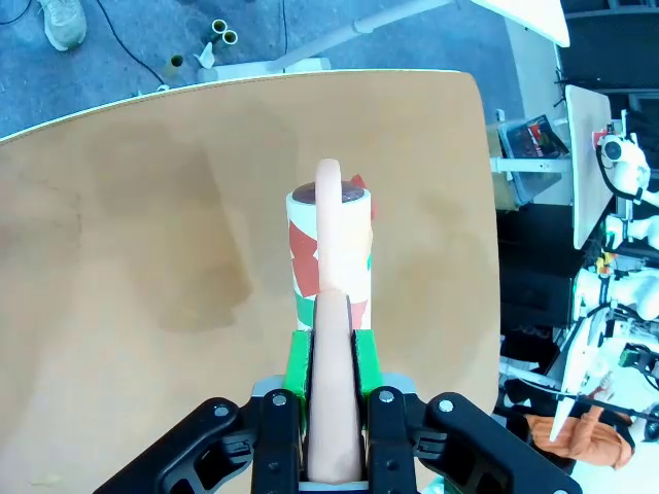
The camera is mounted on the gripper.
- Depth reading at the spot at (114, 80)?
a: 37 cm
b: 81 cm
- b
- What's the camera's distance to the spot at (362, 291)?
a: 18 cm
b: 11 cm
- a
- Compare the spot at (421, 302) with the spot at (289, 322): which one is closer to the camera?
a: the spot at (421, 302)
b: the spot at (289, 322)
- b
